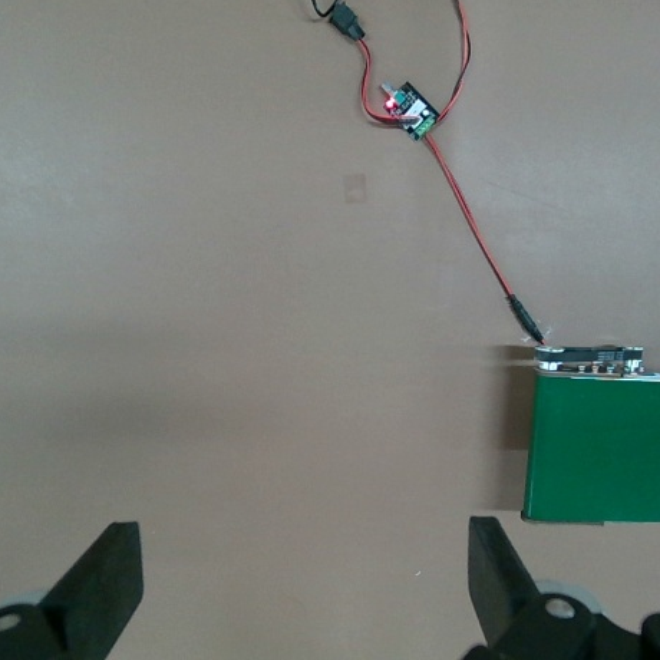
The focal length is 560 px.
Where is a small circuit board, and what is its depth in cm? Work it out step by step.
Location: (406, 104)
Edge pixels: (385, 85), (430, 130)
Size in the image = √((430 − 385)² + (130 − 85)²) = 64 px
Physical size ≈ 6.4 cm
Distance from the camera = focal length × physical size / size in the image = 560 × 6.4 / 64 = 56.0 cm
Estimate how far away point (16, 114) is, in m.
0.555
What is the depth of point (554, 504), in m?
0.558
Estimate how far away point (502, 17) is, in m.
0.560
